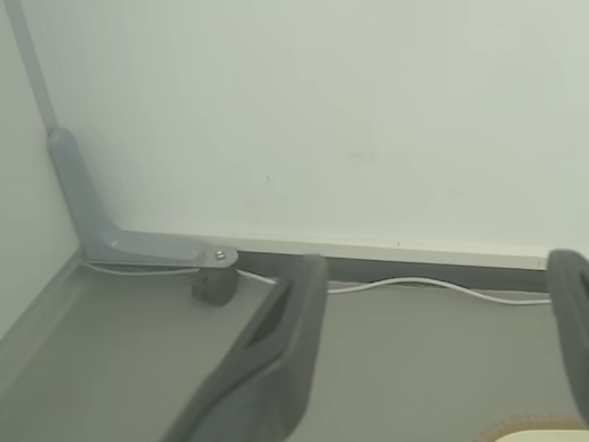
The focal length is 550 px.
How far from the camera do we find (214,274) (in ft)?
2.74

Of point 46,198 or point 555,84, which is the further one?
point 46,198

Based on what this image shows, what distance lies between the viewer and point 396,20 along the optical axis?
0.63 m

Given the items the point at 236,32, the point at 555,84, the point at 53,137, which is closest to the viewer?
the point at 555,84

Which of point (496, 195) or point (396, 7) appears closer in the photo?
point (396, 7)

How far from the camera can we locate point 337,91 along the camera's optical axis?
0.70 metres

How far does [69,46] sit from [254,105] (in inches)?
8.91

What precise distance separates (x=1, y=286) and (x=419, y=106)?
0.53 m

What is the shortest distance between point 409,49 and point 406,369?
404mm

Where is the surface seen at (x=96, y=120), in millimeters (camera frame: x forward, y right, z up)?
(811, -249, 132)

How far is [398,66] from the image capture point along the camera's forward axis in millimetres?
663

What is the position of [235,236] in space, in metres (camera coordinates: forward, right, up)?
(0.875, -0.081, -0.023)

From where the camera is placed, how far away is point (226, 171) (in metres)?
0.81

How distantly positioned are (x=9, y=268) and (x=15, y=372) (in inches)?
5.56

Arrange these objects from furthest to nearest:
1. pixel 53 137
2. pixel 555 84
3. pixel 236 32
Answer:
pixel 53 137 → pixel 236 32 → pixel 555 84

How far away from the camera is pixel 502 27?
60.3 centimetres

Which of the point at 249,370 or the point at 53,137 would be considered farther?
the point at 53,137

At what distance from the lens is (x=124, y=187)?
34.24 inches

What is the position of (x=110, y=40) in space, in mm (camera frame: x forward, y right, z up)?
(737, -213, 217)

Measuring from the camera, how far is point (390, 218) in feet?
2.61

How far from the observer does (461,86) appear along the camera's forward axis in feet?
2.15

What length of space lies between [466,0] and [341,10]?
5.61 inches

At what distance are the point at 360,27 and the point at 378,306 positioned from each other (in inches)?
15.37
